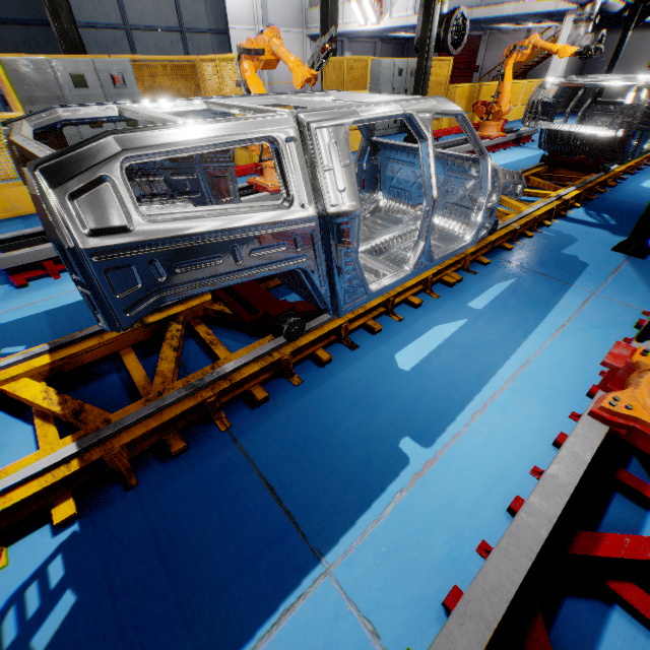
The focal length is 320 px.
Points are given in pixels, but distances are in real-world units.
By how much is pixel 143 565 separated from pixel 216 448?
0.70 meters

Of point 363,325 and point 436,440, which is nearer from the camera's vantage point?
point 436,440

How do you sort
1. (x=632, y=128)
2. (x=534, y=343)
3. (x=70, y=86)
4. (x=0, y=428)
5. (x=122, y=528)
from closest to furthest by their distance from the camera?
(x=122, y=528) < (x=0, y=428) < (x=534, y=343) < (x=632, y=128) < (x=70, y=86)

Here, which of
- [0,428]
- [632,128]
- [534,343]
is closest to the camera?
[0,428]

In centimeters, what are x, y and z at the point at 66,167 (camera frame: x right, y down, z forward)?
(-95, -58, 119)

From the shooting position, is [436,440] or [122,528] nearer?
[122,528]

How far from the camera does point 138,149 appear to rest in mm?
1300

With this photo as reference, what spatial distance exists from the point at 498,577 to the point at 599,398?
4.28 feet

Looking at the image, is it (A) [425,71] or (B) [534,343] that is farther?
(A) [425,71]

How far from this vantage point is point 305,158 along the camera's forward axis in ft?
6.14

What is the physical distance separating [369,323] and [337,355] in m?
0.50

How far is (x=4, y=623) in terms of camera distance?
1535mm

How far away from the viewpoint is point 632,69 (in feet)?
51.3

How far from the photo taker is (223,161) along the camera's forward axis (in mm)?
3125

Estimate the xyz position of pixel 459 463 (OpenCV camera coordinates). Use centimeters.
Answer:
(88, 91, 213)

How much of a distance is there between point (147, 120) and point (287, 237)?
1087 mm

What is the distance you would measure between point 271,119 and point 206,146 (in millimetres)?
421

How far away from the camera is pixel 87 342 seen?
2.76 m

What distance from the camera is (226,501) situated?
1959 millimetres

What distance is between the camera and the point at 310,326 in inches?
112

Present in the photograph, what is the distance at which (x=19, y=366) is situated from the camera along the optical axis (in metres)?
2.55

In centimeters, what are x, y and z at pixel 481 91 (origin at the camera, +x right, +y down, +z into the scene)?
(612, -909, 1267)

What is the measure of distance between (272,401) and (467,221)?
3101mm
